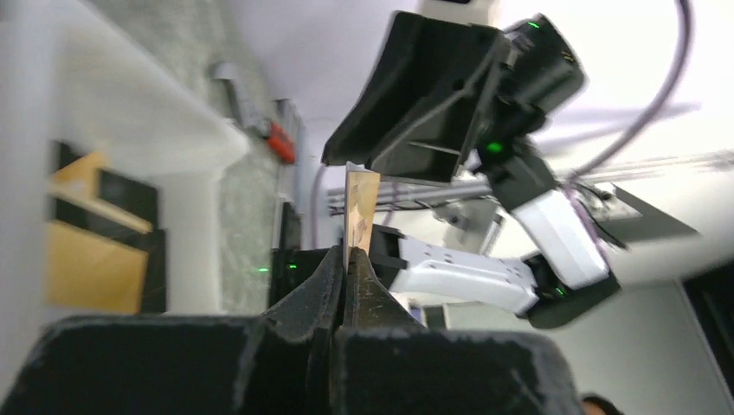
which one is more distant point 545,322 or point 285,375
Point 545,322, by depth.
How much more remote from the camera is point 382,102 than point 201,124? (in inches)
1.4 inches, approximately.
Order point 441,389 and point 650,111 by distance to the camera: which is closest?
Looks like point 441,389.
If you stretched a string from point 382,102 straight to point 545,322, how long would it be? (in inches)
Best guess: 16.1 inches.
Depth to point 268,284, please. (in inches)
17.5 inches, roughly.
